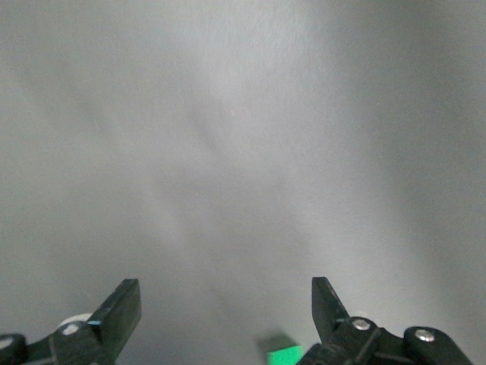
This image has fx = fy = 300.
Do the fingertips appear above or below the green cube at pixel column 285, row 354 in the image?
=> above
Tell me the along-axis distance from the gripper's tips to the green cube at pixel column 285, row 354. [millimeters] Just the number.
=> 148
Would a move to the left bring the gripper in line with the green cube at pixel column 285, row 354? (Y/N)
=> N
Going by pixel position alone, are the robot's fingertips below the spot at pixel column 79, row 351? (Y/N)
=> N
